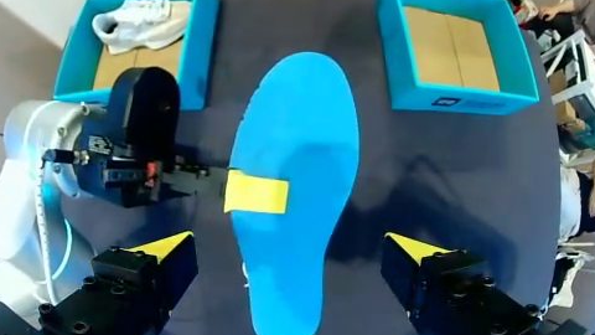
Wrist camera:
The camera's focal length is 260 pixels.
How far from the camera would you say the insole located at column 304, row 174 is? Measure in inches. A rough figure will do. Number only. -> 7
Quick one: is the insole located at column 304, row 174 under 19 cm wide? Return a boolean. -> true
